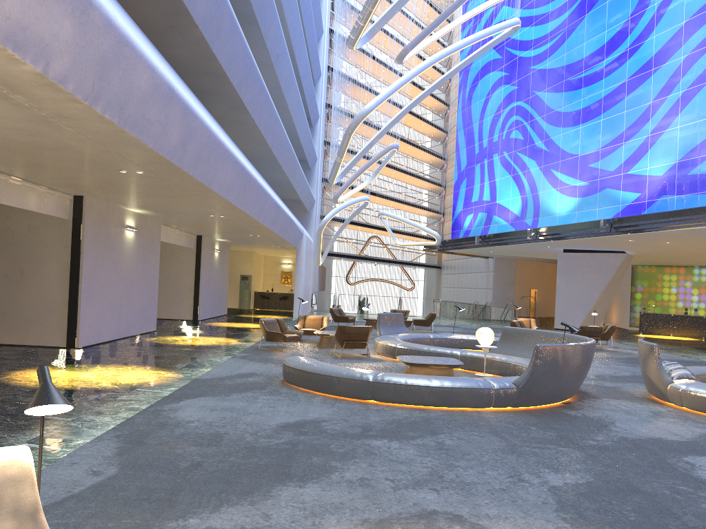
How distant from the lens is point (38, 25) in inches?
199

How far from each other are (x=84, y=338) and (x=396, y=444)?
989 centimetres

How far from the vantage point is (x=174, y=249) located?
24537 millimetres

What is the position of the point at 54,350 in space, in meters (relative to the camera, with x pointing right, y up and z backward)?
(-6.41, -1.41, -13.15)

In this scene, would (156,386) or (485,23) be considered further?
(485,23)

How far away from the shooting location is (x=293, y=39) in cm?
2395

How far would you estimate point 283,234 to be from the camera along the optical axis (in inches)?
939

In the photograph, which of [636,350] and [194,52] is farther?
[636,350]

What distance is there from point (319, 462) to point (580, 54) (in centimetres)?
2731

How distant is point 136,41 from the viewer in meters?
6.74

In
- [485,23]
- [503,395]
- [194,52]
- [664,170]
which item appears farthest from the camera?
[485,23]

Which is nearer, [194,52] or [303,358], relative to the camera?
[303,358]

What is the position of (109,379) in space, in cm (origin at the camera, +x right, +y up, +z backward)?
(-393, -153, -989)

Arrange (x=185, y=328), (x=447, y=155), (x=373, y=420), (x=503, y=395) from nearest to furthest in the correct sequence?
(x=373, y=420) < (x=503, y=395) < (x=185, y=328) < (x=447, y=155)

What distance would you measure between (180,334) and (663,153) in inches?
730

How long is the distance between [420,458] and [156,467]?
253 cm

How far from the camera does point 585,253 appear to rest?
30804 mm

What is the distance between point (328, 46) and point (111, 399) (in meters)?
38.5

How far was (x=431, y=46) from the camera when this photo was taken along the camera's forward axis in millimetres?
57043

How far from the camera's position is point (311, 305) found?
37486 millimetres

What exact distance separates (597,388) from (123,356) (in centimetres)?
951

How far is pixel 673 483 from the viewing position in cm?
571

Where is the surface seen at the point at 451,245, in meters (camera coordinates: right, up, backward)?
(6.01, 2.42, -37.13)
